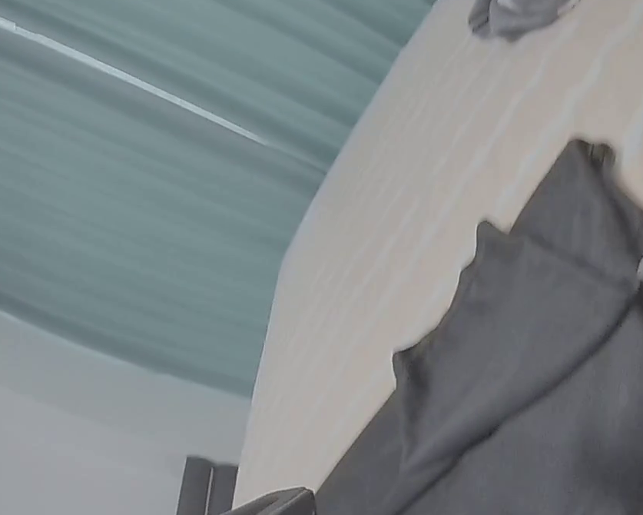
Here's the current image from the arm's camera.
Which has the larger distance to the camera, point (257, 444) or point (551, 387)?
point (257, 444)
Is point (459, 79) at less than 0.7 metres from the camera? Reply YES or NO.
YES
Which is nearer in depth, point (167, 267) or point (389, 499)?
point (389, 499)
